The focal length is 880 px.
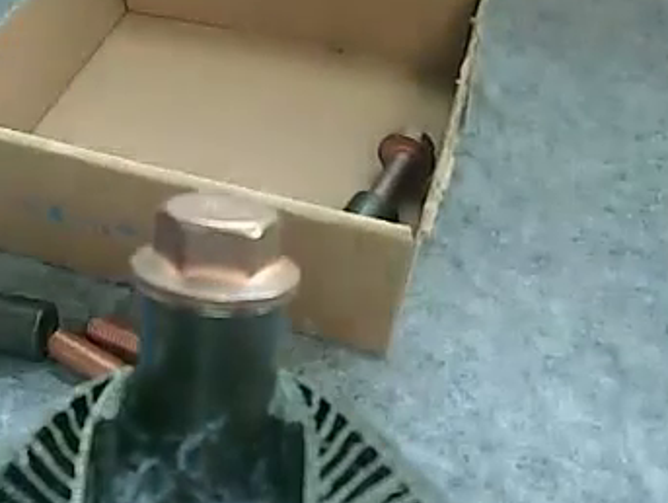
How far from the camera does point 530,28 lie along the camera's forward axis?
0.390 m

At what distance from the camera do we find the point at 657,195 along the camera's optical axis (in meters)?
0.322

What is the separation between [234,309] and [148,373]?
0.015m

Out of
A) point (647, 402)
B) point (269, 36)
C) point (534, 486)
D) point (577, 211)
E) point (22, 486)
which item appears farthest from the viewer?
point (269, 36)

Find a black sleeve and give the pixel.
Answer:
[189,351]

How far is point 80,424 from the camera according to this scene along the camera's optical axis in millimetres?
108

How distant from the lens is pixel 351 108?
1.119 ft

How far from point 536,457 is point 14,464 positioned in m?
0.180

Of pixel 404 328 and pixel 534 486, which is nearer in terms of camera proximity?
pixel 534 486

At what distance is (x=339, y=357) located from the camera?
0.267 metres

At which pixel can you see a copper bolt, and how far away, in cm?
[217,246], 10.0 cm

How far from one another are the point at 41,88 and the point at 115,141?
0.112 feet

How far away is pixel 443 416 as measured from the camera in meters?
0.255

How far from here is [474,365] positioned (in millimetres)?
268

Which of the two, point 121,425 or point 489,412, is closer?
point 121,425

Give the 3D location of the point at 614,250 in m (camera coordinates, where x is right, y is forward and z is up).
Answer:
(0.093, 0.304, 0.001)

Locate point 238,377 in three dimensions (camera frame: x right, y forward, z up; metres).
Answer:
(-0.011, 0.105, -0.015)

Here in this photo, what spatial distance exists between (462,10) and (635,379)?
5.96 inches

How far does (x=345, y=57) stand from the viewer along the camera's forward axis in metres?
0.363
